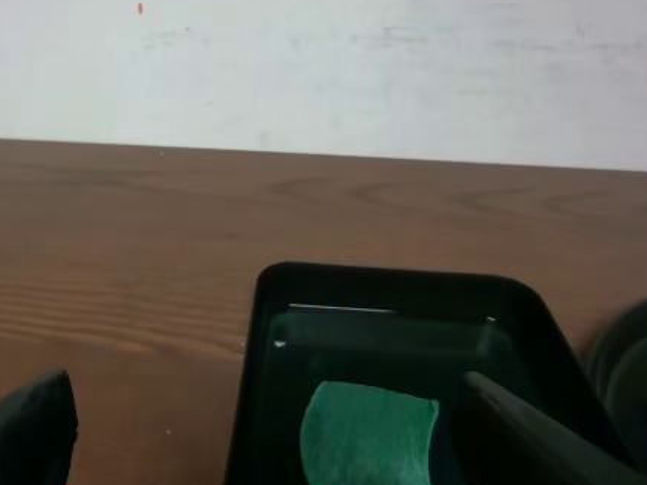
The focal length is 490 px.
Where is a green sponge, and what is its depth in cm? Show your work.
Position in the image: (369, 424)
Edges: (301, 437), (430, 437)
Size in the image = 430 - 301 = 129 px
Physical size: about 6.4 cm
Depth = focal length * physical size / size in the image = 490 * 6.4 / 129 = 24.3 cm
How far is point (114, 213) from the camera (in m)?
0.482
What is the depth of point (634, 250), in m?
0.441
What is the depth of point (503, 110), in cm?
56.9
